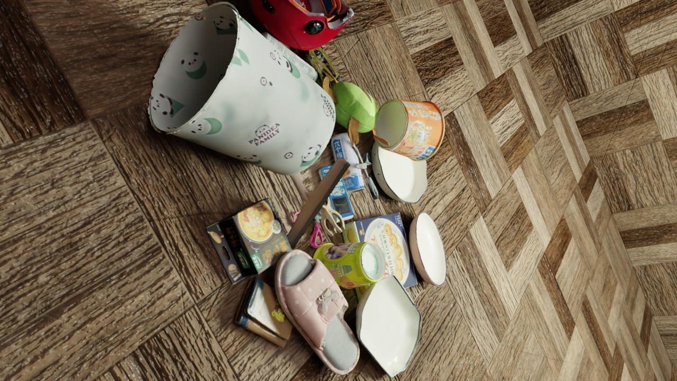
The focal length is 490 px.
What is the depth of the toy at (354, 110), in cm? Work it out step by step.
Opposite edges: (326, 75), (366, 132)
Real size across the view ≈ 15.6 cm
Apparent size = √((366 − 326)² + (132 − 75)²) = 70 px
Distance from the camera = focal length × real size / apparent size = 490 × 15.6 / 70 = 109.2 cm
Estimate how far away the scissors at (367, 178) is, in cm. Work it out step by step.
Opposite edges: (352, 143), (377, 199)
Real size across the view ≈ 14.2 cm
Apparent size = √((377 − 352)² + (199 − 143)²) = 61 px
Distance from the camera = focal length × real size / apparent size = 490 × 14.2 / 61 = 114.1 cm
